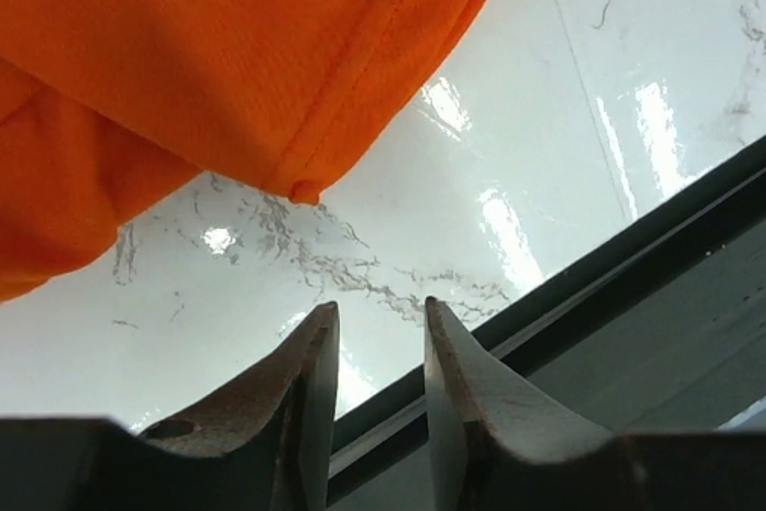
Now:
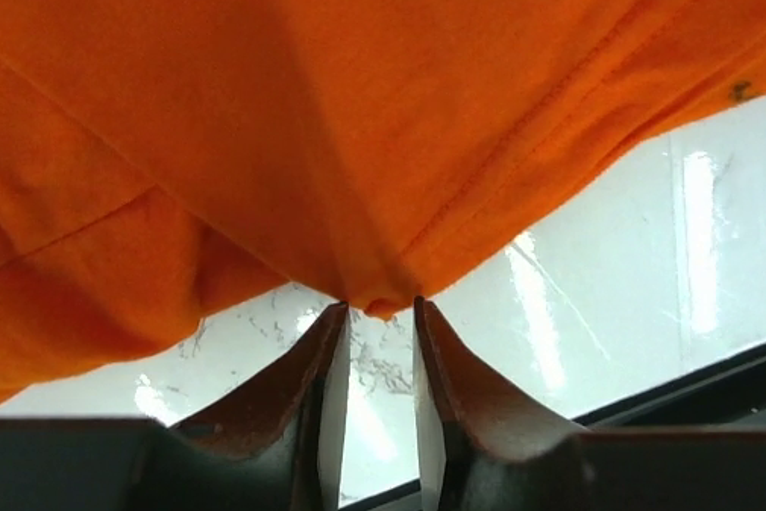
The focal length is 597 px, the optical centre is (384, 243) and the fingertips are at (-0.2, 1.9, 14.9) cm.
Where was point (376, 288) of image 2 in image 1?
[292, 166]
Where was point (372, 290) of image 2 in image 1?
[289, 169]
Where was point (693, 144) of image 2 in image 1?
out of view
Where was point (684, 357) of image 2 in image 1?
[625, 205]
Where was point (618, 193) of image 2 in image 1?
[510, 35]
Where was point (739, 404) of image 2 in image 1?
[693, 250]
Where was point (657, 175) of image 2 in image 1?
[544, 9]
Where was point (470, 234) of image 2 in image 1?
[368, 89]
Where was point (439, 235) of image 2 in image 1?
[337, 96]
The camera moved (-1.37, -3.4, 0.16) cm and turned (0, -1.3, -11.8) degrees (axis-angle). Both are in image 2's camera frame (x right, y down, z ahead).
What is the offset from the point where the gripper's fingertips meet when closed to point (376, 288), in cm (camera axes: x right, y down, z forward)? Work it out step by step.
In image 1: (292, 166)
Lens distortion: small
Corrected for the turn = (292, 166) rotated by (0, 1.3, 11.8) degrees = (323, 150)
Disparity in y = 150 − 288 = -138 px
Pixels from centre = 150 − 243 = -93 px
Depth = (focal length × move down − pixels from centre × move ahead) / disparity = (597 × (-3.4) − (-93) × 0.16) / (-138) = (-2029.8 − (-14.88)) / (-138) = -2014.92 / (-138) = 14.6 cm
Right of the camera = (x − centre x) × depth / focal length = (376 − 384) × 14.6 / 597 = -0.2 cm
Down from the camera = (y − centre y) × depth / focal length = (288 − 243) × 14.6 / 597 = 1.1 cm
From the fingertips = (right, down, depth) − fingertips = (-0.2, 1.1, 14.6) − (-0.2, 1.9, 14.9) = (0.0, -0.8, -0.3) cm
Between the fingers? yes
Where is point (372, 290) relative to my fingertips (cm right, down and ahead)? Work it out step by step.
In image 1: (289, 169)
Lens distortion: small
Corrected for the turn = (289, 169) rotated by (0, 1.3, 11.8) degrees = (320, 153)
Disparity in y = 153 − 290 = -137 px
Pixels from centre = 153 − 243 = -90 px
Depth = (focal length × move down − pixels from centre × move ahead) / disparity = (597 × (-3.4) − (-90) × 0.16) / (-137) = (-2029.8 − (-14.4)) / (-137) = -2015.4 / (-137) = 14.7 cm
Right of the camera = (x − centre x) × depth / focal length = (372 − 384) × 14.7 / 597 = -0.3 cm
Down from the camera = (y − centre y) × depth / focal length = (290 − 243) × 14.7 / 597 = 1.2 cm
From the fingertips = (right, down, depth) − fingertips = (-0.3, 1.2, 14.7) − (-0.2, 1.9, 14.9) = (-0.1, -0.7, -0.2) cm
Between the fingers? yes
